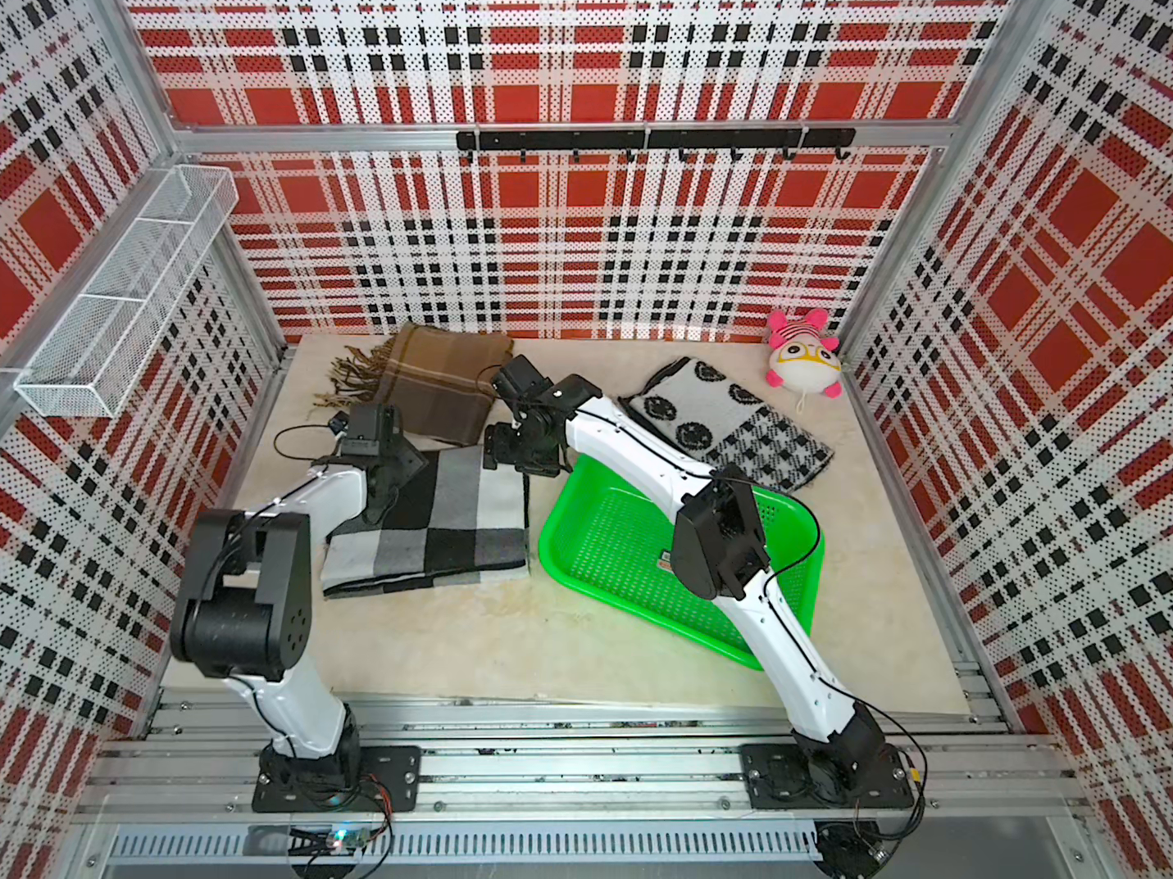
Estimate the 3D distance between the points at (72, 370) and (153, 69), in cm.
46.3
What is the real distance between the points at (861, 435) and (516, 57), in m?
0.869
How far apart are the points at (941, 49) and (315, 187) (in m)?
0.959
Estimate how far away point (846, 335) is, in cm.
122.8
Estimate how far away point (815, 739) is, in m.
0.654
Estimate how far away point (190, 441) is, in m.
0.983
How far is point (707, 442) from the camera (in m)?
1.030
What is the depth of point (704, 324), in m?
1.264
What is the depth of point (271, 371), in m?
1.261
